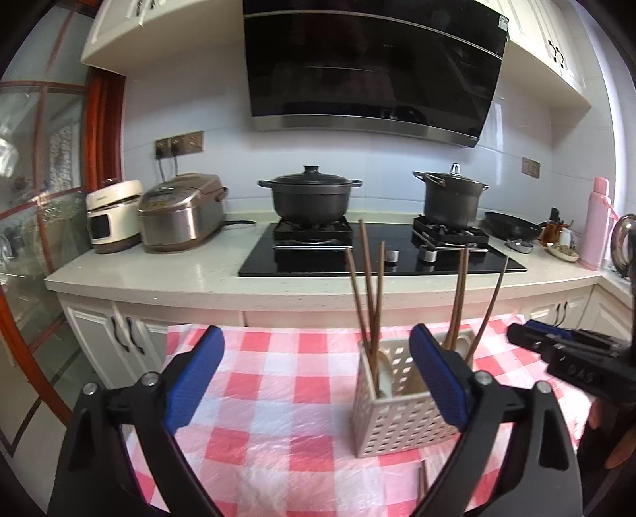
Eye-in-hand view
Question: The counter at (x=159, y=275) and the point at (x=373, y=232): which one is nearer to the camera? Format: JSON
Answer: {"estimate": "counter at (x=159, y=275)"}

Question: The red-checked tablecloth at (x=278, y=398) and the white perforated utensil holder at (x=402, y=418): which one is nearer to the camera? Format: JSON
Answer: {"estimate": "white perforated utensil holder"}

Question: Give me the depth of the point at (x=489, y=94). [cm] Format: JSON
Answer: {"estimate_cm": 59.0}

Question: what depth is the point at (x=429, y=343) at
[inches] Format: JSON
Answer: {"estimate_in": 3.8}

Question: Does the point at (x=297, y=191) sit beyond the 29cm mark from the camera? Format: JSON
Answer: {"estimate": true}

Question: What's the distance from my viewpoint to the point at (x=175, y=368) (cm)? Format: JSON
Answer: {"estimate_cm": 7.7}

